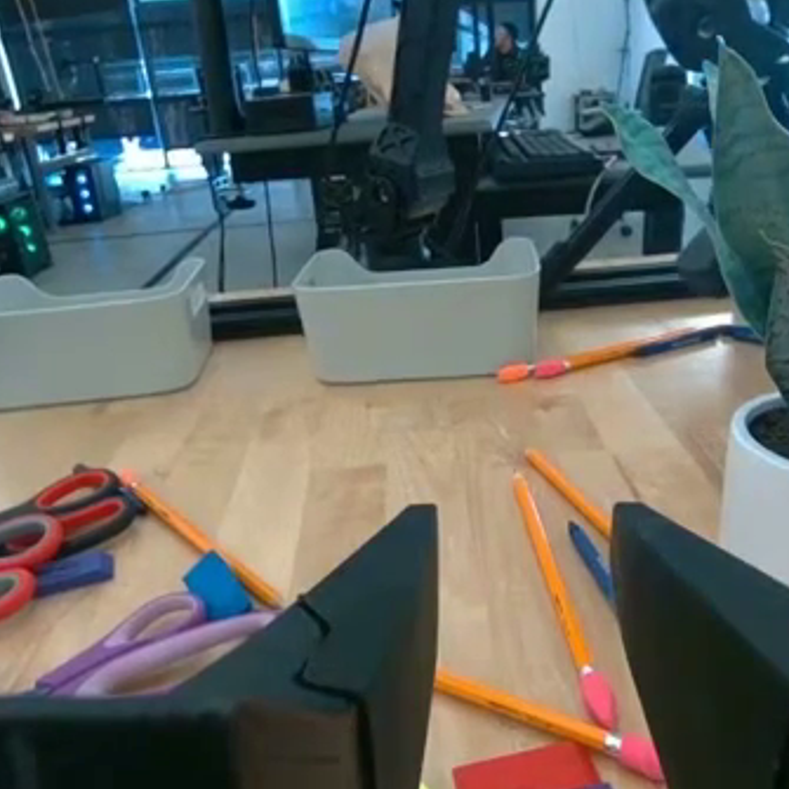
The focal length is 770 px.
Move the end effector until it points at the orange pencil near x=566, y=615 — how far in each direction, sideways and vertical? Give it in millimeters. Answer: 37mm right; 144mm down
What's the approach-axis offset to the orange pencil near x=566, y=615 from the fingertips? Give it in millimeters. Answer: 187mm
